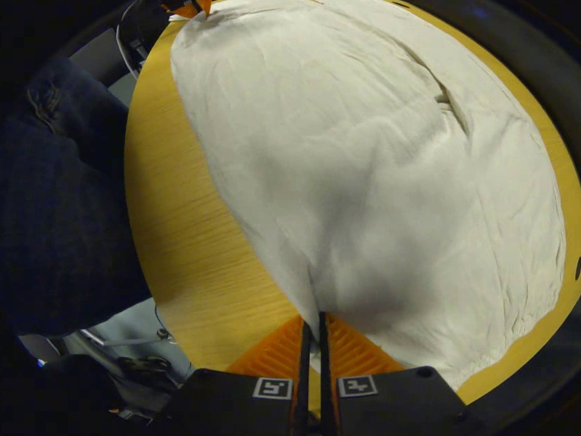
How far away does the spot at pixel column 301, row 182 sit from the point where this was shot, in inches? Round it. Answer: 6 in.
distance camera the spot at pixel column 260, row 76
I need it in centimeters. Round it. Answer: 16 cm.
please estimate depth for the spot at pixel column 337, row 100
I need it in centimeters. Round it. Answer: 15 cm.
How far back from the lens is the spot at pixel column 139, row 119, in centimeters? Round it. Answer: 17 cm.
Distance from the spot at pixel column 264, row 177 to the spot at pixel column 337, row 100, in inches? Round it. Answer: 4 in.
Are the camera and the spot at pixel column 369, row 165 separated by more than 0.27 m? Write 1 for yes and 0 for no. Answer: 0
